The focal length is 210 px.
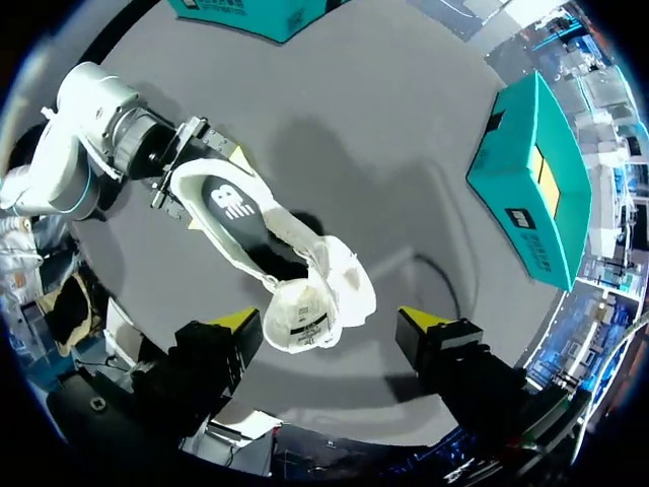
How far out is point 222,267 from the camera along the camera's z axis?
29.3cm

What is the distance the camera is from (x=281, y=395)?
0.324m

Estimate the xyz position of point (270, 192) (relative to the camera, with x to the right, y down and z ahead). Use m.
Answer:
(-0.081, -0.057, 0.287)

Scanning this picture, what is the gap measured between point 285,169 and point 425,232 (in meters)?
0.233

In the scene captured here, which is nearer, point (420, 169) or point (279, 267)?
point (279, 267)

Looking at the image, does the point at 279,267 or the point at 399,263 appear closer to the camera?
the point at 279,267

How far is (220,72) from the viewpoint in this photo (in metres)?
0.258

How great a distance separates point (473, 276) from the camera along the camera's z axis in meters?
0.337

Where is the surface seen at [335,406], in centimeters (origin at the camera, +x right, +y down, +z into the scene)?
(1.3, 35.5, 33.7)

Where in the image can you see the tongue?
(304, 303)

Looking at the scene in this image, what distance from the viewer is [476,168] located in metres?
0.298

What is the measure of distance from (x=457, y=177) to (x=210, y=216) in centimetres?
38.5

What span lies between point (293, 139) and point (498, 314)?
552 mm

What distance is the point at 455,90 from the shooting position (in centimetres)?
29.9

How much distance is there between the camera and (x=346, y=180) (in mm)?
299

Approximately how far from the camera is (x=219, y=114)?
0.268 m

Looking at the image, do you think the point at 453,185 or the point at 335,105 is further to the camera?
the point at 453,185

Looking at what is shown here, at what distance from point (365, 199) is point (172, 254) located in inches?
12.50
